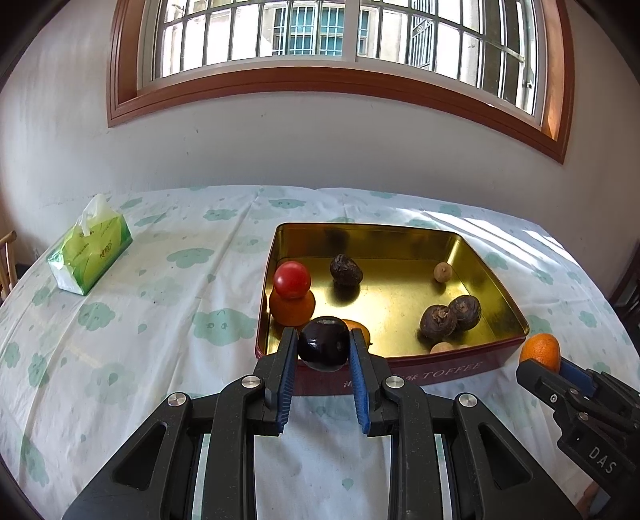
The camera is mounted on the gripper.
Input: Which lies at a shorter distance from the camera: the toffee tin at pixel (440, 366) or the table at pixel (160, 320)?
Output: the toffee tin
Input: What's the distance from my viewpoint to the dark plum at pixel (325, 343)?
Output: roughly 109 mm
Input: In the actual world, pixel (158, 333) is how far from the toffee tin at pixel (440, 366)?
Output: roughly 250 mm
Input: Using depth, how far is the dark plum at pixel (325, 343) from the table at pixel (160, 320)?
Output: roughly 194 mm
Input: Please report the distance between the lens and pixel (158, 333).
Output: roughly 197 mm
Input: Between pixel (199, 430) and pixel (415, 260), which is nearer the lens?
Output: pixel (199, 430)
